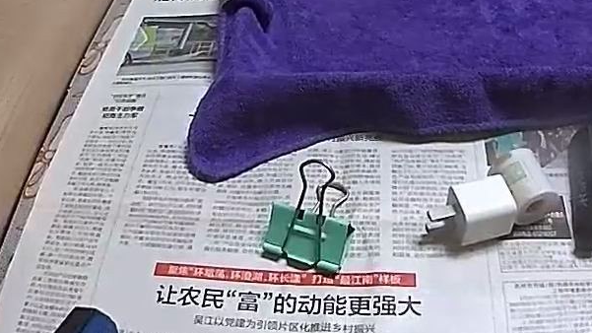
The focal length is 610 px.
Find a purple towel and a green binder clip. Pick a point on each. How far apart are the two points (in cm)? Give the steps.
Purple towel: pixel (439, 24), depth: about 44.0 cm
Green binder clip: pixel (302, 237), depth: about 31.0 cm
Gap in the image plane: about 16.1 cm
Depth gap = 44.0 - 31.0 = 13.0 cm
Distance = sqrt(gap in the image plane^2 + depth gap^2) = sqrt(16.1^2 + 13.0^2) = 20.7 cm
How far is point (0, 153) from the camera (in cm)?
32.0
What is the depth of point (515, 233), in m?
0.32
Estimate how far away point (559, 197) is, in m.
0.34
